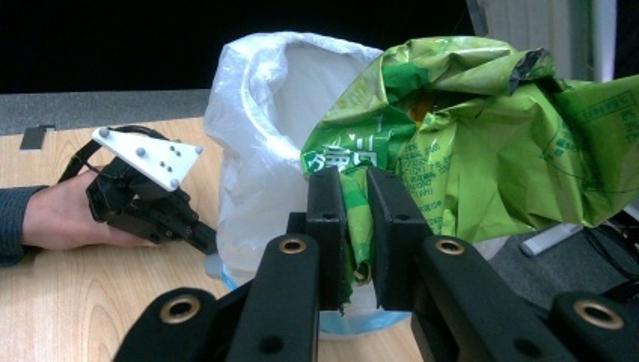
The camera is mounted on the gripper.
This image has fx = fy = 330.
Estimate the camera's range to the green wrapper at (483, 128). The camera is separated from the green wrapper at (483, 128) by 0.114 m.
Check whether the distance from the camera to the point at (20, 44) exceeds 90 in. no
